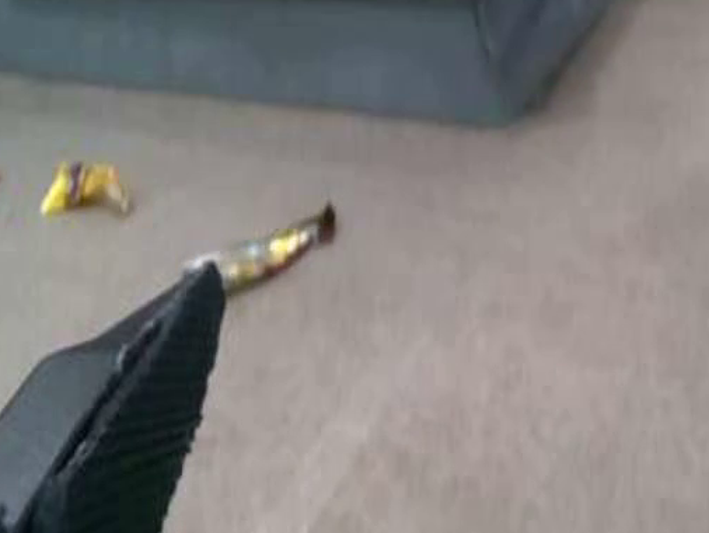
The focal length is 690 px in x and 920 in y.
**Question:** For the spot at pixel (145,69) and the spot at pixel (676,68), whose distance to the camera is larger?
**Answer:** The spot at pixel (145,69)

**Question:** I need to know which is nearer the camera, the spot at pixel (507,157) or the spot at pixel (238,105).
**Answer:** The spot at pixel (507,157)

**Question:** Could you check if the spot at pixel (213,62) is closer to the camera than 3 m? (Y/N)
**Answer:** Y

